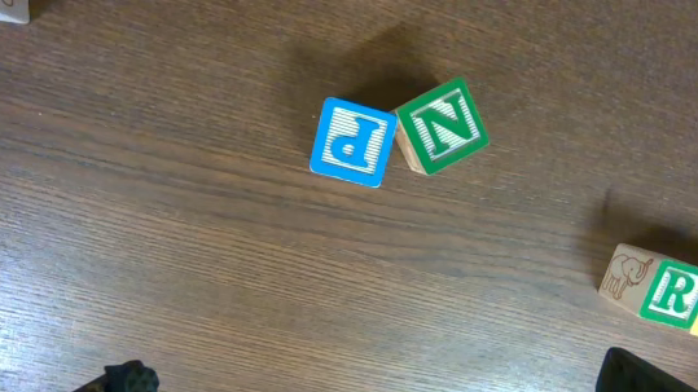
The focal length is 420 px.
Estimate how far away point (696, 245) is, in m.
0.227
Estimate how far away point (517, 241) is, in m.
0.217
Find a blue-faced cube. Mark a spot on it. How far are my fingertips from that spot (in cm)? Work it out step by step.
Where the fingertips would meet: at (360, 382), depth: about 9.5 cm
Blue-faced cube: at (356, 128), depth: about 16.8 cm
Ahead = object depth - fingertip depth = 16.8 - 9.5 = 7.3 cm
Right of the fingertips: about -0.2 cm
Down from the fingertips: about -7.6 cm
Total distance = sqrt(ahead^2 + right^2 + down^2) = sqrt(7.3^2 + (-0.2)^2 + (-7.6)^2) = 10.5 cm
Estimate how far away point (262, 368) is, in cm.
21.9
